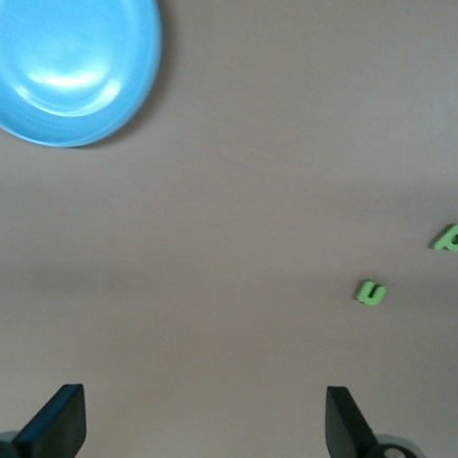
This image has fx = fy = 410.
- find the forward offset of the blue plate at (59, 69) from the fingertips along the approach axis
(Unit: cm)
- Roughly 24.9 centimeters ahead of the tips.
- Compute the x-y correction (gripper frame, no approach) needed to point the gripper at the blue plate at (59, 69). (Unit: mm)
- The gripper should go 155 millimeters left and 220 millimeters up.
